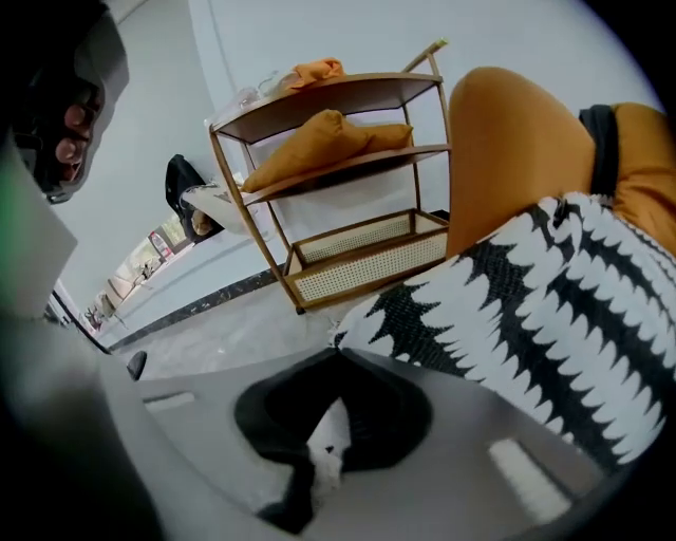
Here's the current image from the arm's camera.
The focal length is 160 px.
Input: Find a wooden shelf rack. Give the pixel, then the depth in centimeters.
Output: (338, 200), 73 centimetres
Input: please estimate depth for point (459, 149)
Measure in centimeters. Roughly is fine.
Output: around 11 centimetres
